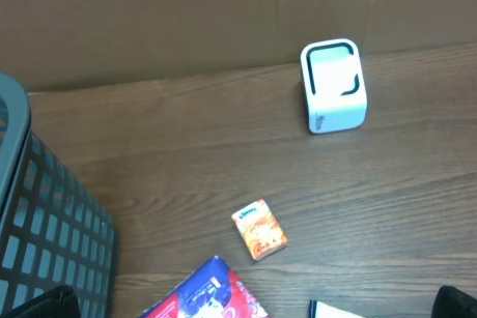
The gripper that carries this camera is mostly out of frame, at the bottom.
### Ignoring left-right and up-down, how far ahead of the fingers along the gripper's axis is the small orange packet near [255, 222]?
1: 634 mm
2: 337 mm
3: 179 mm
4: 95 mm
2

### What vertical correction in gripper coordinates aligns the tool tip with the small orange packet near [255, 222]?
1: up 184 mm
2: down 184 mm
2

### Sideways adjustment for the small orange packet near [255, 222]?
Right 9 mm

